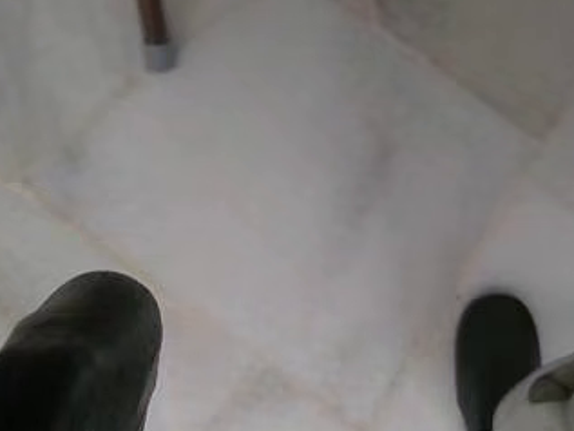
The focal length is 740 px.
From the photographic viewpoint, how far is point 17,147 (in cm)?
62.0

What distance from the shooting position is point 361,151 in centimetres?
58.1

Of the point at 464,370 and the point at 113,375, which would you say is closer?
the point at 113,375

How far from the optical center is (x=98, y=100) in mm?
611

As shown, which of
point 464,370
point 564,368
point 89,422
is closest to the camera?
point 89,422

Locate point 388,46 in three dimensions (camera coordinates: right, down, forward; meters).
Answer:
(0.079, -0.131, 0.579)

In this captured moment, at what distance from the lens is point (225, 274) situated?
1.951 ft

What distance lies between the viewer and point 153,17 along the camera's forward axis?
56.6 centimetres

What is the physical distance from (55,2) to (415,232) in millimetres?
342

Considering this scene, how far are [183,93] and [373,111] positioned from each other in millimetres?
152

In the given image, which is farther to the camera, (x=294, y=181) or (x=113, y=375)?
(x=294, y=181)

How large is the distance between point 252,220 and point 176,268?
0.074 m

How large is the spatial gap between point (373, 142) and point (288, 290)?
135 millimetres

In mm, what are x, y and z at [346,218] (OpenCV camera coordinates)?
(47, 3, 582)

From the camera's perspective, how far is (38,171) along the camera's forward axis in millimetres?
617

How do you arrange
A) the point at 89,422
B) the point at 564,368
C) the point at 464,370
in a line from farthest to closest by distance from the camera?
the point at 464,370
the point at 564,368
the point at 89,422

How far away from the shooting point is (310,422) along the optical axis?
1.908 ft

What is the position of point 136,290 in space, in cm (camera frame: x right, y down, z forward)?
(-2.0, 1.0, 10.0)

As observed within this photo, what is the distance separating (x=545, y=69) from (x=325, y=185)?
19.3 cm

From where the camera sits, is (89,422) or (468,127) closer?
(89,422)

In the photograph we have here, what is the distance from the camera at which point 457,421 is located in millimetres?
566

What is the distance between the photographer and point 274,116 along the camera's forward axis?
1.936ft

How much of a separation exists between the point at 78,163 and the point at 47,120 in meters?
0.043
